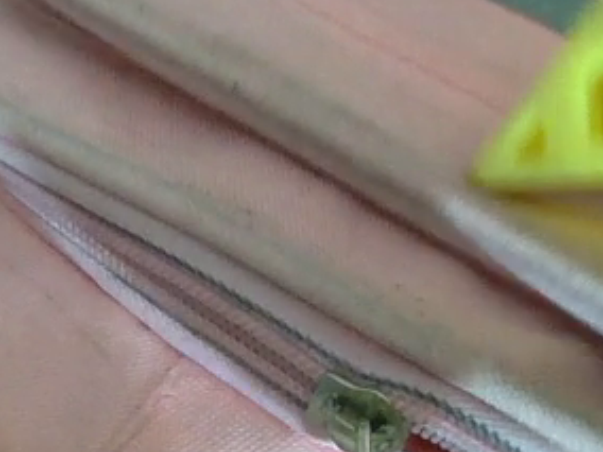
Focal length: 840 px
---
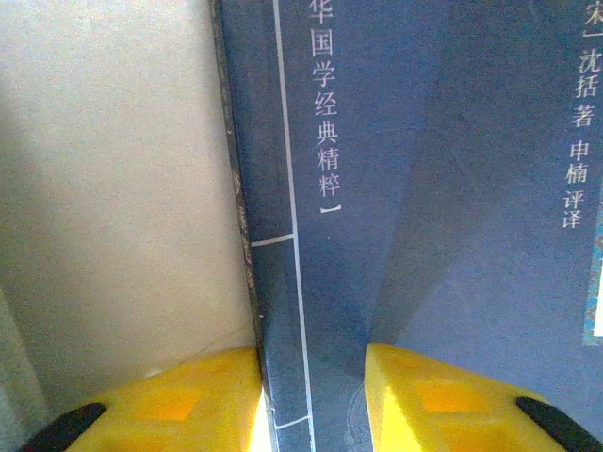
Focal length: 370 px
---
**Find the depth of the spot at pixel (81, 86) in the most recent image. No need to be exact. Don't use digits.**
six centimetres

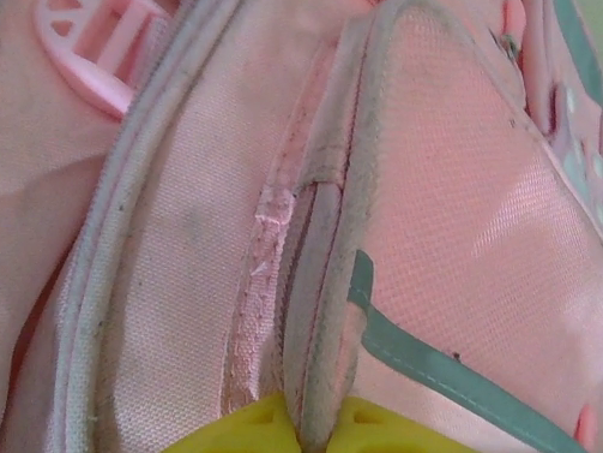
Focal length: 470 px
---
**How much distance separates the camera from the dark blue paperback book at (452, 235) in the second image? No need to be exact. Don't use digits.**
nine centimetres

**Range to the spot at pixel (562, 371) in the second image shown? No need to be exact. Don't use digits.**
eleven centimetres

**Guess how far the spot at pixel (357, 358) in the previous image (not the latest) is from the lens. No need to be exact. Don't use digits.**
nine centimetres

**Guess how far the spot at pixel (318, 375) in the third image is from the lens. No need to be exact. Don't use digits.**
eight centimetres

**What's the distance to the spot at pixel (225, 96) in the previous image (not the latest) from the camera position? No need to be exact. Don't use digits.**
seven centimetres

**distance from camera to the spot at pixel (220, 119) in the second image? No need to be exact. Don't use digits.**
seven centimetres

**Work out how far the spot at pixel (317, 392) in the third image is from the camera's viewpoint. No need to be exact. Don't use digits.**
eight centimetres

